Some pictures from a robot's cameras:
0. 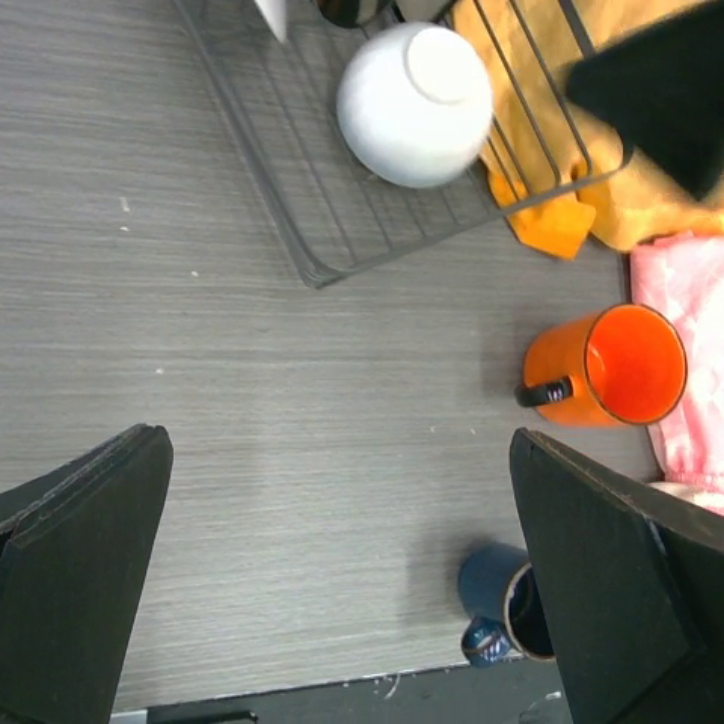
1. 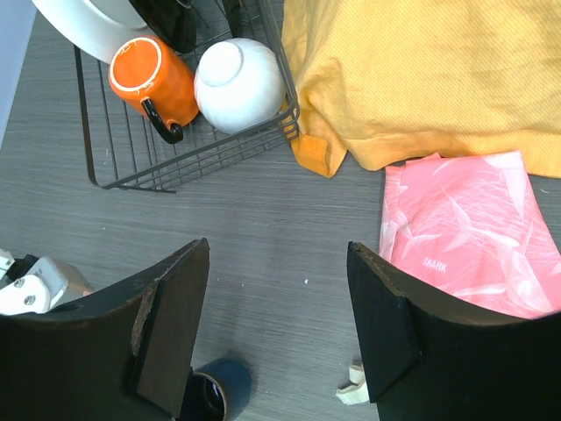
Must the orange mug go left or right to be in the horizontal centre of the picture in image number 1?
right
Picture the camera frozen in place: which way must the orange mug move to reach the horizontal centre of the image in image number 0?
left
